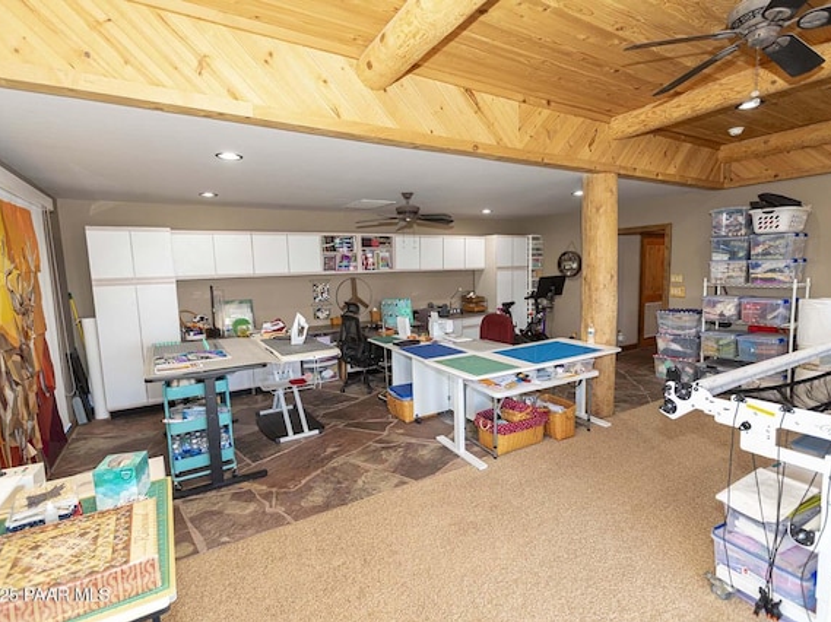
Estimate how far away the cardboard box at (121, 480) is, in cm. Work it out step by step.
Opposite edges: (121, 452), (121, 505)
Actual size ~ 18.0 cm
Size in pixels = 505 - 452 = 53 px
Focal length ~ 420 px
Depth = focal length * actual size / size in pixels = 420 * 18.0 / 53 = 142.6 cm
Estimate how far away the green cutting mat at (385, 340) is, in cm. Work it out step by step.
Opposite edges: (368, 339), (400, 341)
Actual size ~ 36.7 cm
Size in pixels = sqrt((400 - 368)**2 + (341 - 339)**2) = 32 px
Depth = focal length * actual size / size in pixels = 420 * 36.7 / 32 = 481.7 cm
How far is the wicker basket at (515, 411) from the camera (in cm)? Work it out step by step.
Opposite edges: (499, 408), (534, 408)
Actual size ~ 30.4 cm
Size in pixels = 534 - 499 = 35 px
Depth = focal length * actual size / size in pixels = 420 * 30.4 / 35 = 364.8 cm
